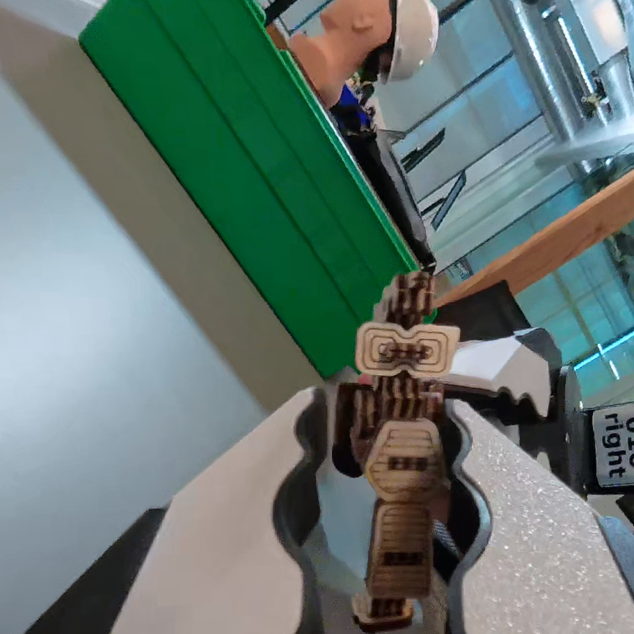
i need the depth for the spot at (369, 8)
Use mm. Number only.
1692
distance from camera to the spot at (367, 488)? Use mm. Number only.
369
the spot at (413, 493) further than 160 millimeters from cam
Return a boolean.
False
